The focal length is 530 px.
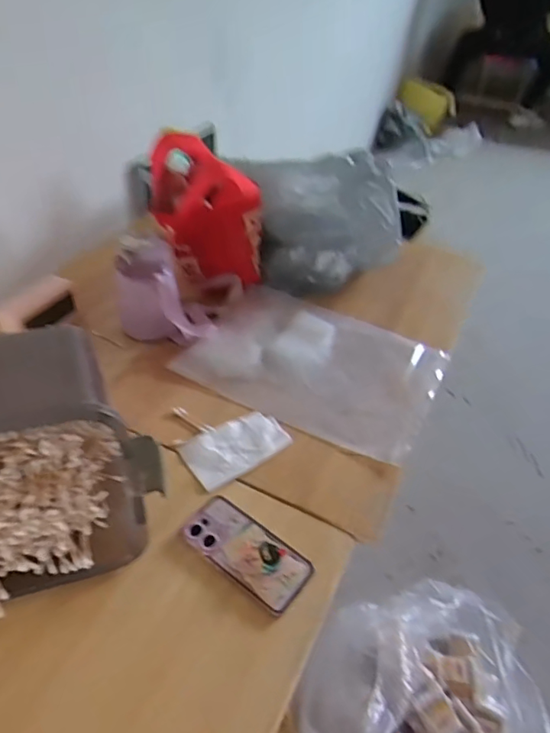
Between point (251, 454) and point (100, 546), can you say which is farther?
point (251, 454)

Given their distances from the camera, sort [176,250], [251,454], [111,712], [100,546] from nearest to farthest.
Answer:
[111,712], [100,546], [251,454], [176,250]

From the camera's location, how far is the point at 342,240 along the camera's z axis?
3.441ft

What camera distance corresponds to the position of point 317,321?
39.18 inches

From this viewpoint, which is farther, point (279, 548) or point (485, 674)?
point (485, 674)

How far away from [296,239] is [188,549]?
671 millimetres

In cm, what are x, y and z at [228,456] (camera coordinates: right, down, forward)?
(-6.7, 13.0, 77.3)

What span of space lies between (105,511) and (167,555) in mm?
98

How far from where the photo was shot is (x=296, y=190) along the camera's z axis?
102.3cm

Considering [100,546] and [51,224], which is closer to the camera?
[100,546]

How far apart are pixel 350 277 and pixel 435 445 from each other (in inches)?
37.28

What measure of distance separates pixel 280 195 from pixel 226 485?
600mm

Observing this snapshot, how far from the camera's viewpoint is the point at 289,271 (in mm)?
1108

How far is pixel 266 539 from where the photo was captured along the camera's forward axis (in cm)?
67.2

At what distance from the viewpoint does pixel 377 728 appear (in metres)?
0.70

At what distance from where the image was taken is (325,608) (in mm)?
621

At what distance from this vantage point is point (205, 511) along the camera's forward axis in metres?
0.70

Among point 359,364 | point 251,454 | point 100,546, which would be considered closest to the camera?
point 100,546

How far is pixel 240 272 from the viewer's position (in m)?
1.05

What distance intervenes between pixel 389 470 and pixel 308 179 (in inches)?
22.09

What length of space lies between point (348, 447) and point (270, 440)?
0.12 meters

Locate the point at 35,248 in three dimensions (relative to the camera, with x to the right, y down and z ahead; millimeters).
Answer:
(-465, -229, 1037)

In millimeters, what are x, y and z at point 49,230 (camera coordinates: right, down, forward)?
(-455, -273, 1077)
